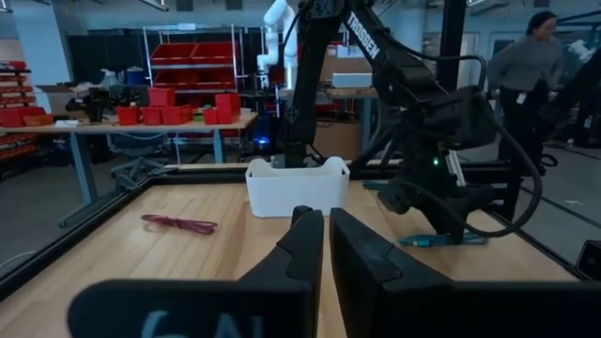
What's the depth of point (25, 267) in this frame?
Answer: 1.4 feet.
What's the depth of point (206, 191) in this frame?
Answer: 2.3 feet.
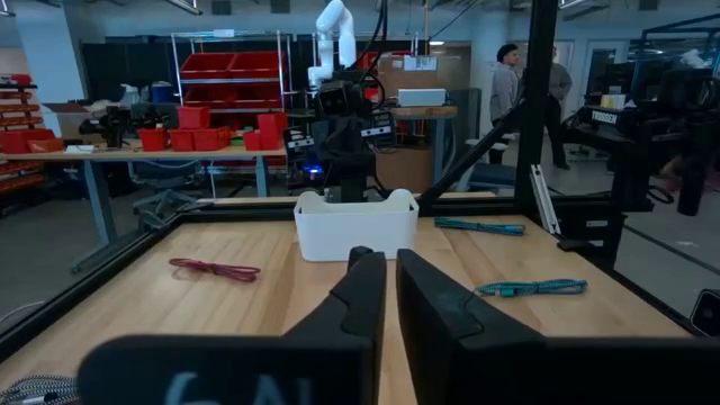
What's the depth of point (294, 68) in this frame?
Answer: 14.0 feet.
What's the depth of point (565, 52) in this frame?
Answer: 15.7 feet.
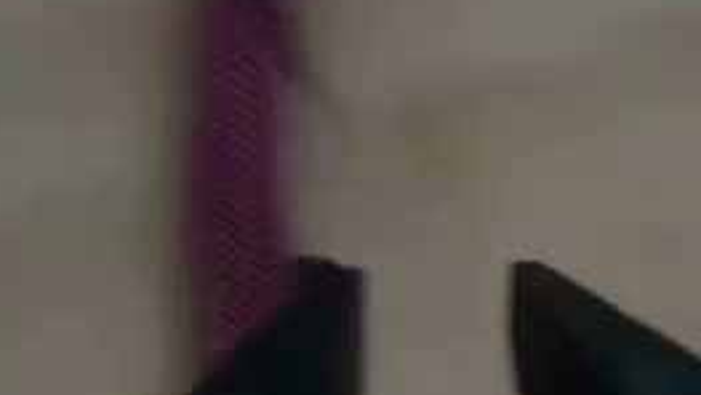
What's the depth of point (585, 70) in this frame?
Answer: 0.6 feet.
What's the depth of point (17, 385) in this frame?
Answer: 0.6 feet.
